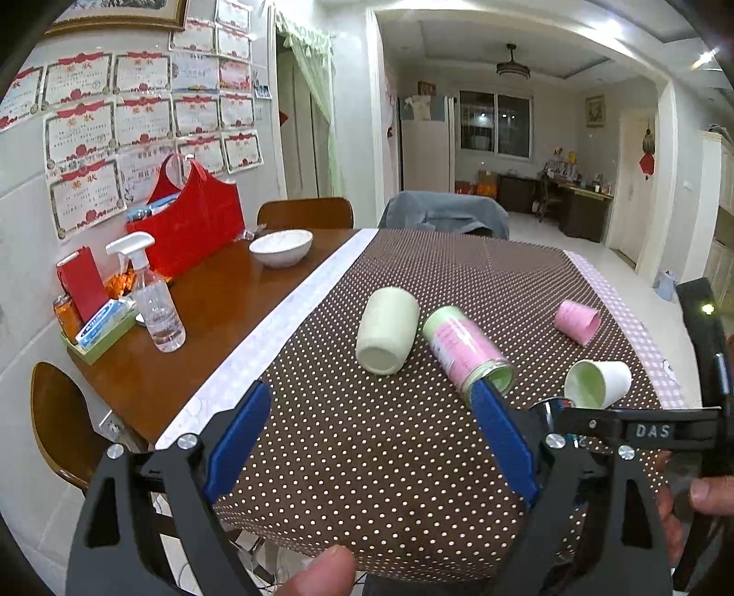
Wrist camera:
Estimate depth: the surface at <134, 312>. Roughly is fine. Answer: approximately 0.5 meters
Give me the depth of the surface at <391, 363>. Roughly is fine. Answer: approximately 0.3 meters
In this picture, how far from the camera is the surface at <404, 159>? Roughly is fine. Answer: approximately 3.5 meters
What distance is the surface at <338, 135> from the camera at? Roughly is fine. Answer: approximately 2.1 meters
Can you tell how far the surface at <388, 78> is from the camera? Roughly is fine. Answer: approximately 2.4 meters
